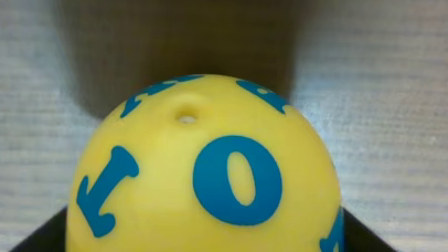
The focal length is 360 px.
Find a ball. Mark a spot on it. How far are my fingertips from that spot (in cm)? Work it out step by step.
Where the fingertips would meet: at (195, 207), depth ≈ 9.5 cm
Ball: at (202, 179), depth ≈ 6.1 cm
Forward = object depth − fingertip depth = 6.1 − 9.5 = -3.4 cm
Right of the fingertips ≈ 0.2 cm
Down from the fingertips ≈ -1.7 cm
Total distance = √(forward² + right² + down²) = √((-3.4)² + 0.2² + (-1.7)²) = 3.8 cm
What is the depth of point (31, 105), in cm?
10.7
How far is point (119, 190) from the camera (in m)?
0.062
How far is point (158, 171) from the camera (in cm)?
6.2
